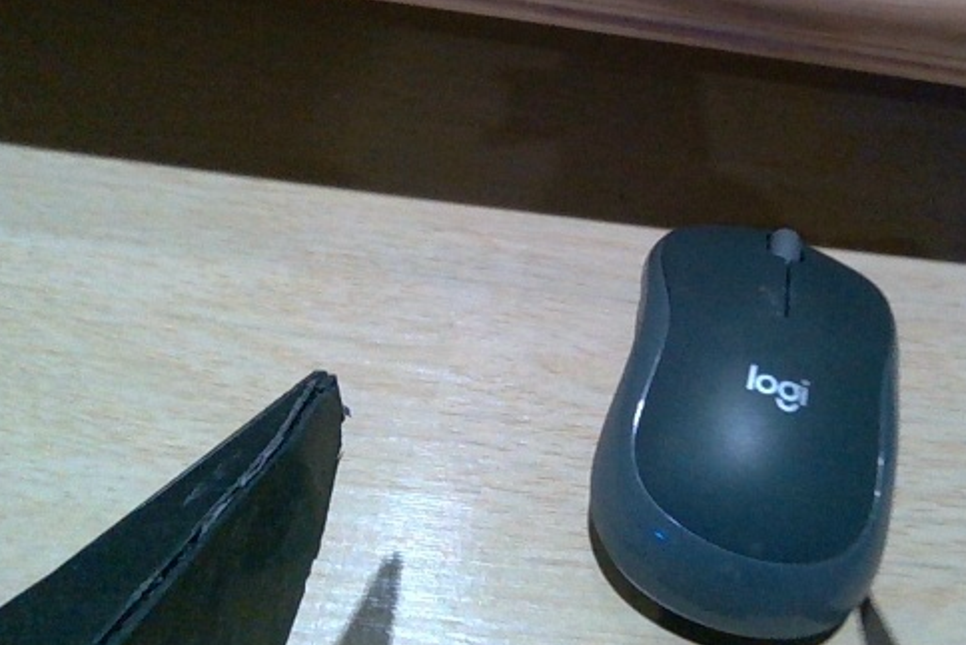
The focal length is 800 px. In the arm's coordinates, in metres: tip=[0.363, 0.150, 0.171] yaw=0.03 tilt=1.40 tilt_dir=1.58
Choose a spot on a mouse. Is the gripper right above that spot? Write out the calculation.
Mouse: at (741, 486)
Spot straight below the gripper: (592, 633)
Error right in the image ≈ 0.022 m
Error up in the image ≈ 0.012 m
Image right, in the arm's axes = (cos(yaw), sin(yaw)) = (cos(0.03), sin(0.03)) = (1.000, 0.030)
Image up, in the arm's axes = (-sin(yaw), cos(yaw)) = (-0.030, 1.000)
Move = error right × image right + error up × image up = 0.022 × (1.000, 0.030) + 0.012 × (-0.030, 1.000) = (0.022, 0.013) m
Target = tip + move = (0.363, 0.150) + (0.022, 0.013) = (0.385, 0.163) m
Distance to move = √(0.022² + 0.013²) = 0.026 m
Lined up (within 0.02 m)? 0.026 ≥ 0.02, so no
